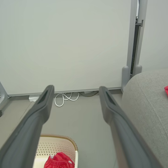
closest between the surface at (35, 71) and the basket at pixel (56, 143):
The basket at pixel (56, 143)
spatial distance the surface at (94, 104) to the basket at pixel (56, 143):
0.402 m
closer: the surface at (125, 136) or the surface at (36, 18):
The surface at (125, 136)
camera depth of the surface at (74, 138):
0.616 m
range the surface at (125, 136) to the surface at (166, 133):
0.252 m
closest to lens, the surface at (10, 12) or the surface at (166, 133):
The surface at (166, 133)
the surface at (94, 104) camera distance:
0.819 m
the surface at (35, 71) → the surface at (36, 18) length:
0.337 m
